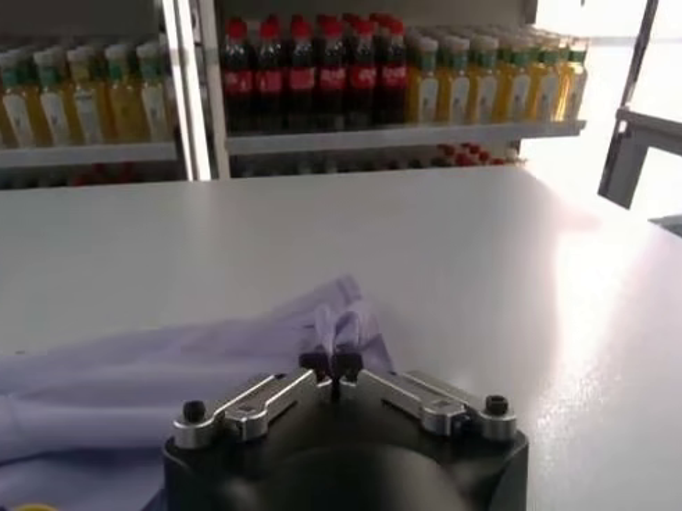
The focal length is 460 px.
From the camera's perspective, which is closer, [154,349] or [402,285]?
[154,349]

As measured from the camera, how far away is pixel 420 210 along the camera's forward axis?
47.4 centimetres

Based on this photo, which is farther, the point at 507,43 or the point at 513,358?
the point at 507,43

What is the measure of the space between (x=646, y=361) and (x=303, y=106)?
92.2 cm

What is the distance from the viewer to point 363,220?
45.2cm

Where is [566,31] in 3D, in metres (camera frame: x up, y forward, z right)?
(0.677, 1.423, 0.678)

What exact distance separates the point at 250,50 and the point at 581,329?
93.3 centimetres

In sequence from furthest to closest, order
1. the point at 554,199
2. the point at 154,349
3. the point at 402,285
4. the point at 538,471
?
the point at 554,199 > the point at 402,285 > the point at 154,349 > the point at 538,471

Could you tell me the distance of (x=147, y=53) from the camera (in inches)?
38.16

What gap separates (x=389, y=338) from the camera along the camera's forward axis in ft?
0.94

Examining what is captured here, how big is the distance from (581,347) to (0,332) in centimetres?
36.7

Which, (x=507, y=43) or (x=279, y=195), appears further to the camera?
(x=507, y=43)

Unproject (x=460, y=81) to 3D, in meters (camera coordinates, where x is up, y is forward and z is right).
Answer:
(0.399, 1.071, 0.272)

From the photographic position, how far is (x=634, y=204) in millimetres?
2178

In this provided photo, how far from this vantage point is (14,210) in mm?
470

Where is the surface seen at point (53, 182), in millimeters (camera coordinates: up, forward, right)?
(201, 1229, -794)

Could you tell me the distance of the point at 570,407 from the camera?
240 mm

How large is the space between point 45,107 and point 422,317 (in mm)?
1025

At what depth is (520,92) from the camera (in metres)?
1.10

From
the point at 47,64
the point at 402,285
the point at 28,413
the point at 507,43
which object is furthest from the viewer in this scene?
the point at 507,43

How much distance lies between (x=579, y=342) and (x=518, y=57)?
972mm

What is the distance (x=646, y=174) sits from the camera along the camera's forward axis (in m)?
2.10

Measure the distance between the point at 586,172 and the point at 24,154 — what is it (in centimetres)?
194.1
